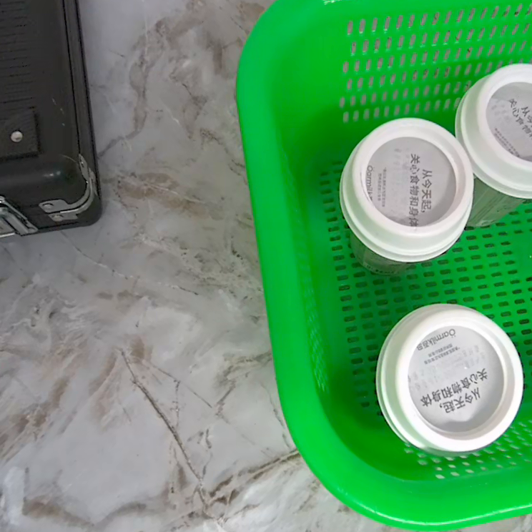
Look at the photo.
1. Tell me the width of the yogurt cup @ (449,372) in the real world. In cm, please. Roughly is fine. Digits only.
7
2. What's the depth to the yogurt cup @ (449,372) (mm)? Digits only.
237
